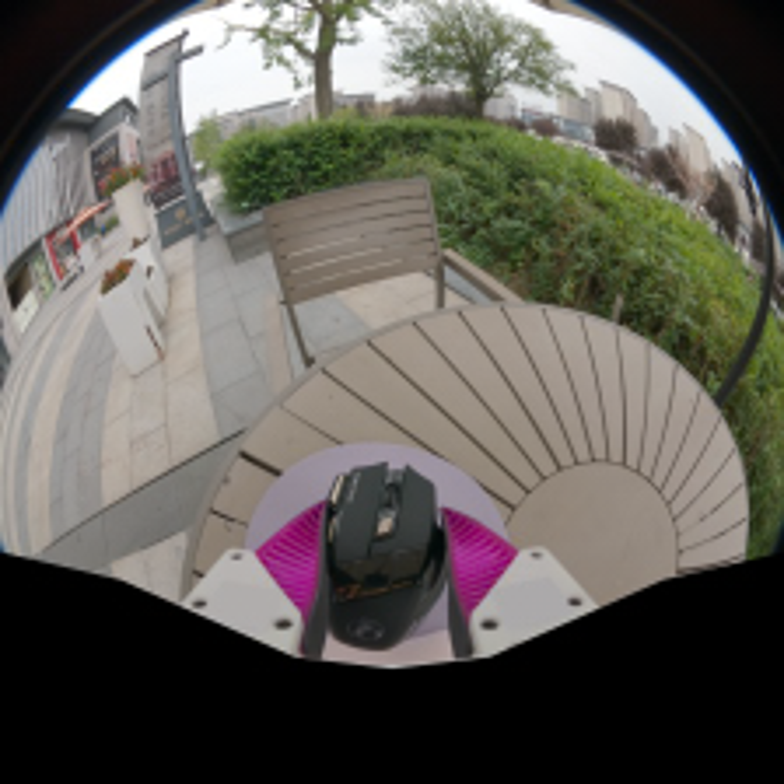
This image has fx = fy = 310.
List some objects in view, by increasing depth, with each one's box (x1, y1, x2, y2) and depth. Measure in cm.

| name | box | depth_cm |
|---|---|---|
| round purple mouse pad | [245, 444, 508, 637] | 27.7 |
| brown slatted chair | [262, 178, 511, 364] | 74.5 |
| white planter | [122, 242, 168, 322] | 187.9 |

